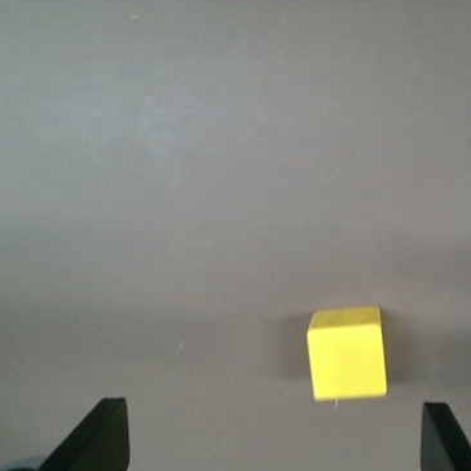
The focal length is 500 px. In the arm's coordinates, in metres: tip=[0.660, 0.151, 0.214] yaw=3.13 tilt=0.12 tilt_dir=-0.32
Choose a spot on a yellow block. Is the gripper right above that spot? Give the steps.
Yellow block: at (347, 353)
Where the gripper would land: (330, 288)
Offset right in the image ≈ 0.014 m
Offset up in the image ≈ -0.035 m
Image right, in the arm's axes = (cos(yaw), sin(yaw)) = (cos(3.13), sin(3.13)) = (-1.000, 0.012)
Image up, in the arm's axes = (-sin(yaw), cos(yaw)) = (-0.012, -1.000)
Move = offset right × image right + offset up × image up = 0.014 × (-1.000, 0.012) + (-0.035) × (-0.012, -1.000) = (-0.014, 0.035) m
Goal = tip + move = (0.660, 0.151) + (-0.014, 0.035) = (0.646, 0.186) m
Distance to move = √((-0.014)² + 0.035²) = 0.038 m
Lined up (within 0.02 m)? 0.038 ≥ 0.02, so no
